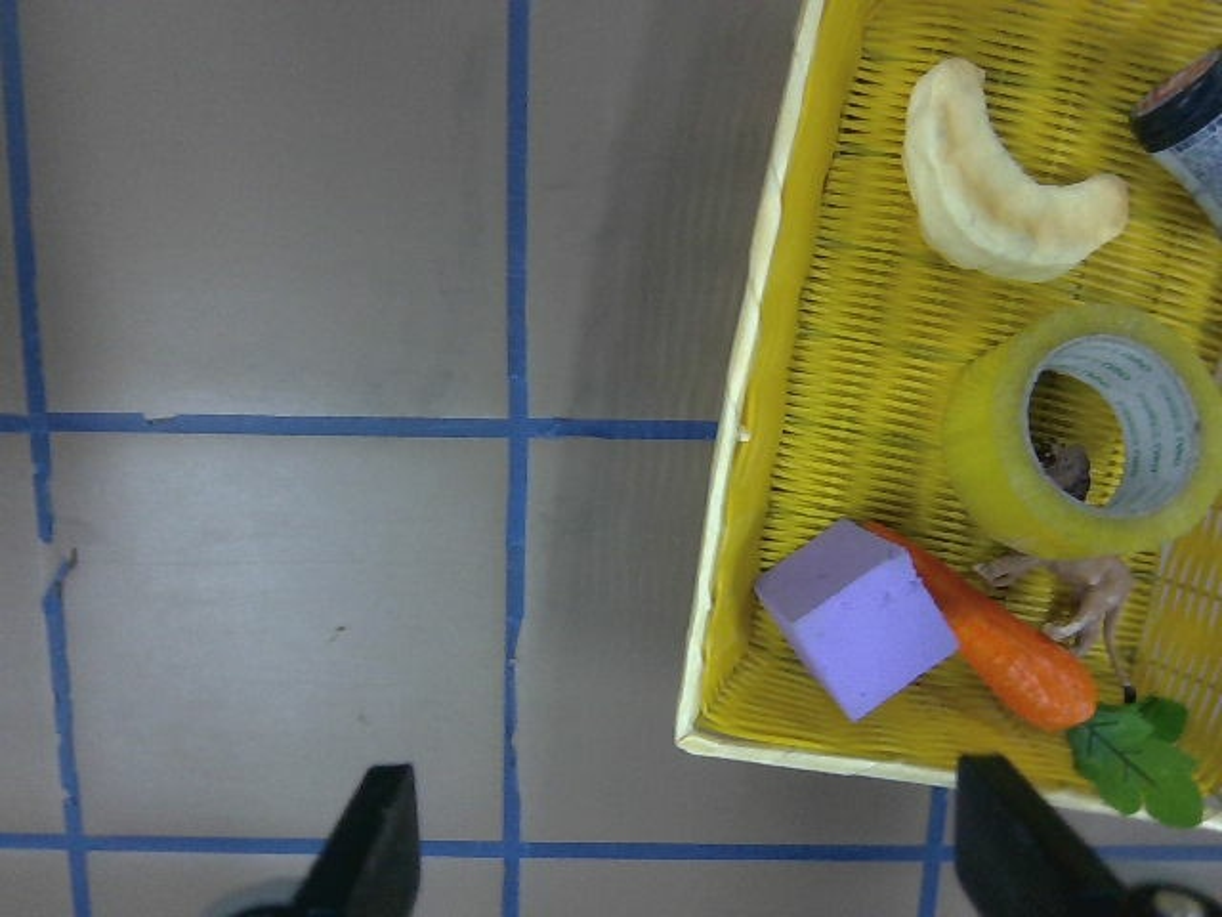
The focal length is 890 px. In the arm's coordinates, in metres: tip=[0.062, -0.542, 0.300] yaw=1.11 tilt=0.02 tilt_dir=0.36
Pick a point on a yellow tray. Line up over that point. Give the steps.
Yellow tray: pixel (860, 325)
Spot straight below the gripper: (633, 503)
Gap right in the image ~ 0.114 m
Gap up in the image ~ 0.088 m
Image right, in the arm's axes = (cos(yaw), sin(yaw)) = (cos(1.11), sin(1.11)) = (0.445, 0.896)
Image up, in the arm's axes = (-sin(yaw), cos(yaw)) = (-0.896, 0.445)
Move = gap right * image right + gap up * image up = 0.114 * (0.445, 0.896) + 0.088 * (-0.896, 0.445) = (-0.028, 0.141) m
Target = tip + move = (0.062, -0.542) + (-0.028, 0.141) = (0.034, -0.401) m
Distance to move = sqrt((-0.028)**2 + 0.141**2) = 0.144 m
Lined up already (within 0.02 m)? 0.144 >= 0.02, so no
